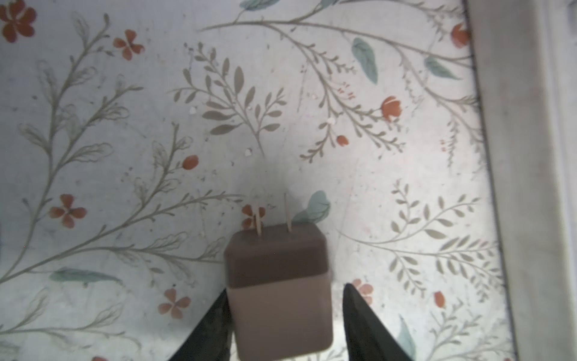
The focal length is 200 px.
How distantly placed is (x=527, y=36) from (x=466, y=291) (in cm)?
11.9

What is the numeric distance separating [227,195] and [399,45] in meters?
0.114

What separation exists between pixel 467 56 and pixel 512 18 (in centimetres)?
2.1

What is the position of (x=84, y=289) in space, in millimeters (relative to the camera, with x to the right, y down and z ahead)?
(-95, 47, 94)

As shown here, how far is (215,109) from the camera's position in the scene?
97mm

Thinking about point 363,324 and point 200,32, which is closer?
point 363,324

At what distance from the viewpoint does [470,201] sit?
0.370ft

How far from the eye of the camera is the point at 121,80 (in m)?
0.092

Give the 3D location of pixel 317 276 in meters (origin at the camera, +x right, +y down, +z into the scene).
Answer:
(0.011, 0.034, 0.078)

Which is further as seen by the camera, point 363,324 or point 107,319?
point 107,319

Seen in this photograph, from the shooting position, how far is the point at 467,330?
0.116 m

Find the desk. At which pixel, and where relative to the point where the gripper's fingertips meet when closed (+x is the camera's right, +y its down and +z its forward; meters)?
(125,125), offset (-0.075, -0.075, -0.001)

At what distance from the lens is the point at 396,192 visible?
10.8 cm

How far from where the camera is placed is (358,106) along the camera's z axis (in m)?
0.104

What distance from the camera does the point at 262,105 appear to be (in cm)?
9.9

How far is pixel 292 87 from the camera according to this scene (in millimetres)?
100

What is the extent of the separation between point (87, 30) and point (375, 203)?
0.155 m
